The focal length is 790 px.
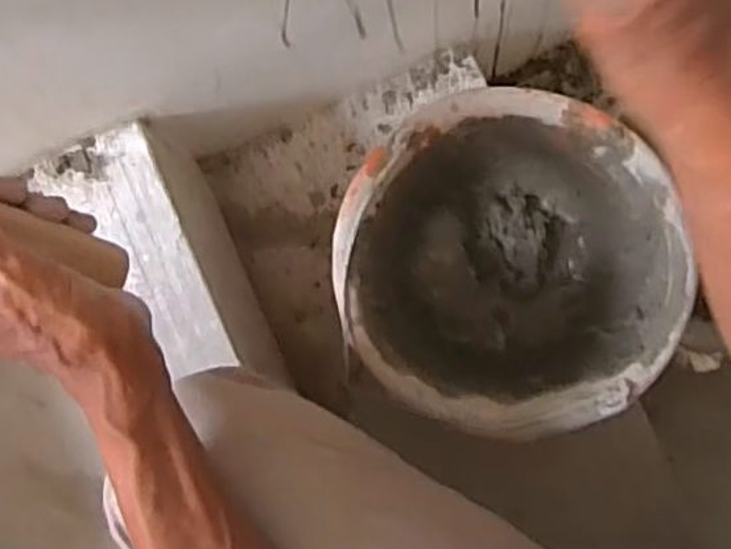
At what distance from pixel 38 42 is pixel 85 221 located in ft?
0.42

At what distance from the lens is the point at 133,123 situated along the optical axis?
605mm

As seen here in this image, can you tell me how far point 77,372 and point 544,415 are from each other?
1.098 ft

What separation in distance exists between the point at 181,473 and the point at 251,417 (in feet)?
0.27

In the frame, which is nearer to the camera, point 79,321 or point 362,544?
point 79,321

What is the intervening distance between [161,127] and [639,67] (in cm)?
44.3

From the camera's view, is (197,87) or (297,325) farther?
(297,325)

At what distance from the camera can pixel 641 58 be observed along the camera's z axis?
10.83 inches

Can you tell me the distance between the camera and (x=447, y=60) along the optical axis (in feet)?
2.46

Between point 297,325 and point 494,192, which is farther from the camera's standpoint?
point 297,325

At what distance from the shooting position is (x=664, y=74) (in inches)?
10.92

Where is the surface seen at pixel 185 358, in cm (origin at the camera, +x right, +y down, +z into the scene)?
(-13.4, 6.2, 58.9)

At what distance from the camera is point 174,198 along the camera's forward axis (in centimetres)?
60.2

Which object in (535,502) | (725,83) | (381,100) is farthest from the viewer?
(381,100)

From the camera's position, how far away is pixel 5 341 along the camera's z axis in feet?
1.17

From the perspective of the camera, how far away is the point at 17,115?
1.751 ft

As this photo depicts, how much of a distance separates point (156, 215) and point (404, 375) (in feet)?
0.72

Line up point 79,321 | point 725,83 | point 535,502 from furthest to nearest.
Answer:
1. point 535,502
2. point 79,321
3. point 725,83

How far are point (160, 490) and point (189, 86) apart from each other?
0.33 metres

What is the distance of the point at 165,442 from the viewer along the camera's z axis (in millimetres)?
378

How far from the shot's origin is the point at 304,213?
75.6 centimetres

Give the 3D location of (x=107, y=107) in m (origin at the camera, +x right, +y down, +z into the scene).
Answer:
(-0.189, -0.122, 0.580)

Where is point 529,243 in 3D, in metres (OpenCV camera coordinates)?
(0.140, -0.026, 0.678)
